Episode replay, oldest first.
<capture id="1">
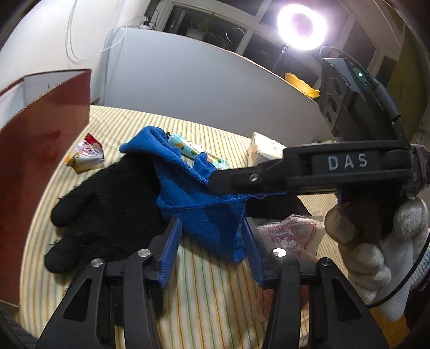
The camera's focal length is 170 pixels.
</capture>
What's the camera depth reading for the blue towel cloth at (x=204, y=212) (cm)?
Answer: About 13.7 cm
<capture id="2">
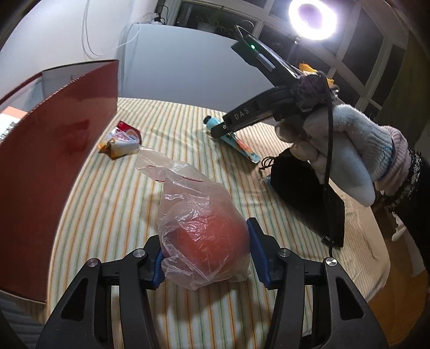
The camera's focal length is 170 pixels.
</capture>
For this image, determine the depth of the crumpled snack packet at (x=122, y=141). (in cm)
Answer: About 17.9 cm
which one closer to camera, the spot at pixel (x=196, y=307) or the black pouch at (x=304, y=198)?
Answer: The spot at pixel (x=196, y=307)
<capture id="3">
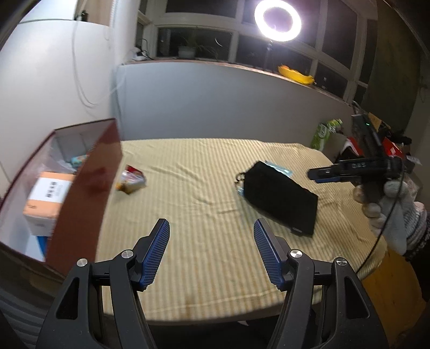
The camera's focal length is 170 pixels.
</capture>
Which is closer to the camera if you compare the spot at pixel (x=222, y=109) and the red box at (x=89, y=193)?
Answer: The red box at (x=89, y=193)
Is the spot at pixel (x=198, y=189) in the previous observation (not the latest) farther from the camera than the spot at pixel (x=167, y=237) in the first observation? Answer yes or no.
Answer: Yes
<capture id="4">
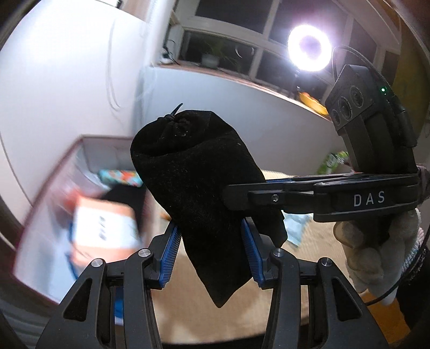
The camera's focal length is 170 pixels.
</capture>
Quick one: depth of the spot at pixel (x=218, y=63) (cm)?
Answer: About 104.6 cm
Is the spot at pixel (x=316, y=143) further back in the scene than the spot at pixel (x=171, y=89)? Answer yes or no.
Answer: Yes
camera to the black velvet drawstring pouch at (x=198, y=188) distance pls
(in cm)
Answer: About 11.4 cm
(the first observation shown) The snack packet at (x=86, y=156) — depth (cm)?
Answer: About 15.7 cm
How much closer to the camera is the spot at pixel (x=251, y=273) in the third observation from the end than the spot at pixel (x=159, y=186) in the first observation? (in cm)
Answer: 3.7 cm
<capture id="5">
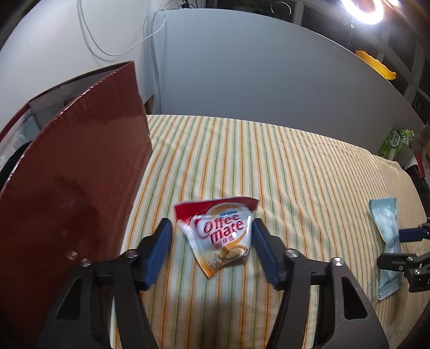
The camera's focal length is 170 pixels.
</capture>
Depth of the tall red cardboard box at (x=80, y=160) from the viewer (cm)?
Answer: About 6.3 cm
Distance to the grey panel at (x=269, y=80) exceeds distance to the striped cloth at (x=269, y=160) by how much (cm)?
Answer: About 28.2 cm
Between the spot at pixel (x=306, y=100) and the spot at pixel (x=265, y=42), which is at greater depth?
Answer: The spot at pixel (x=306, y=100)
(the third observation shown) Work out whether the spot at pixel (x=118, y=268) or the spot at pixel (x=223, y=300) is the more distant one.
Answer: The spot at pixel (x=223, y=300)
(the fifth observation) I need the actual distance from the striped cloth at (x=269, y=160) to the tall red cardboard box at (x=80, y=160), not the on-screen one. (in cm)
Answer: About 16.5 cm
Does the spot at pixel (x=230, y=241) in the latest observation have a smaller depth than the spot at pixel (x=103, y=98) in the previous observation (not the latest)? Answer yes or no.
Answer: Yes
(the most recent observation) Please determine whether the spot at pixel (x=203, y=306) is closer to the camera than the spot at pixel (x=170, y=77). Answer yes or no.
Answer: Yes
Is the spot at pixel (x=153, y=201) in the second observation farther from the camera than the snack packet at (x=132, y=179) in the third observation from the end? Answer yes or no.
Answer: No
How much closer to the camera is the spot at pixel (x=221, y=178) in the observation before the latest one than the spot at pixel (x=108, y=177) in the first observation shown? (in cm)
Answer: 3.0 cm
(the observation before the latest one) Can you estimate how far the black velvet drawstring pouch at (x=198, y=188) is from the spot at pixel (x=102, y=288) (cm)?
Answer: About 8.7 cm
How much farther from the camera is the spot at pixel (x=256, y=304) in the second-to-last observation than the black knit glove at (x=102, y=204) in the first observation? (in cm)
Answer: 7.7 cm
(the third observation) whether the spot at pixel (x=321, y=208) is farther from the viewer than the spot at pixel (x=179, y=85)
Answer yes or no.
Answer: No
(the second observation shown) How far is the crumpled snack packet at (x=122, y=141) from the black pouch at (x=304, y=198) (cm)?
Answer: About 24.2 cm
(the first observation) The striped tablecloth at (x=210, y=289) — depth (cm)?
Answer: About 12.9 cm
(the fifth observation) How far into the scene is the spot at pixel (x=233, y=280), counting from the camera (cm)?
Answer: About 9.9 cm
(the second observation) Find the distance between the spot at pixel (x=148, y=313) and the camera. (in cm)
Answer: About 4.3 cm
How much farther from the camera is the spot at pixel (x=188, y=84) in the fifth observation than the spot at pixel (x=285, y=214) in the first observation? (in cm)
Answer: 30.1 cm
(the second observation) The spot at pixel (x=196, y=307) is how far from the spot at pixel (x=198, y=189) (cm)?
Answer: About 9.6 cm
